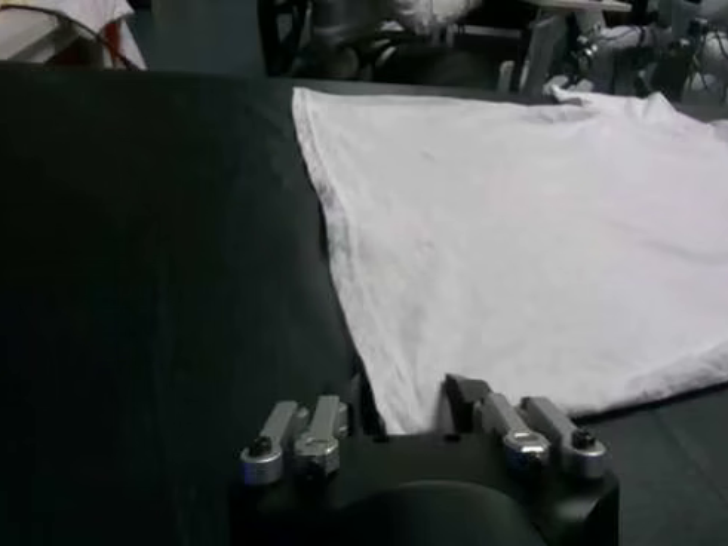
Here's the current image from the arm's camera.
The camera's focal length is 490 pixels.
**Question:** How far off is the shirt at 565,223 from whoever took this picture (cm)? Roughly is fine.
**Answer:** 36

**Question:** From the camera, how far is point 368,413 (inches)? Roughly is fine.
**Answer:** 10

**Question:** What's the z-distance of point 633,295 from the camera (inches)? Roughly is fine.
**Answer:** 12

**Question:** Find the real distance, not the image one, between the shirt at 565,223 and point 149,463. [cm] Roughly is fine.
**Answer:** 31

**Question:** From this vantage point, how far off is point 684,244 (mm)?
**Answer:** 350

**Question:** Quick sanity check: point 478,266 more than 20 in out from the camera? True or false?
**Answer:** false

